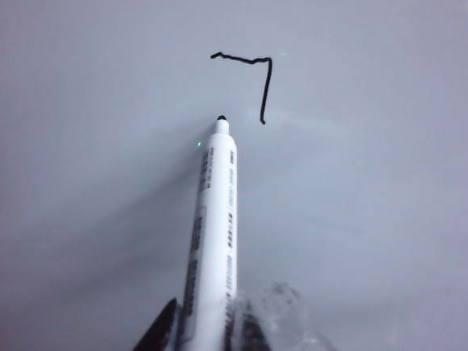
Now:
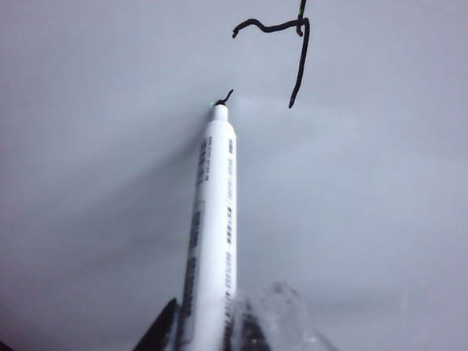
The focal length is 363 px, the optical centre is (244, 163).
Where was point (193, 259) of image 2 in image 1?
on the gripper
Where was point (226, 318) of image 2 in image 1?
moved
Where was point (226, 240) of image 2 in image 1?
moved
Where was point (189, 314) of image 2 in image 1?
on the gripper
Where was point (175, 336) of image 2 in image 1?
on the gripper
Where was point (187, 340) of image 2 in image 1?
on the gripper
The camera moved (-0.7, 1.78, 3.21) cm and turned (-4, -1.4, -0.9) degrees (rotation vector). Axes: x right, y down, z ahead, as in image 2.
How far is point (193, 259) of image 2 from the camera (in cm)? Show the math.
In image 1: it moves with the camera, so can't triangulate
Depth by eye ≈ 10.4 cm
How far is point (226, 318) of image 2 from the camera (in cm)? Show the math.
In image 1: it moved, so can't triangulate
Depth by eye ≈ 9.3 cm
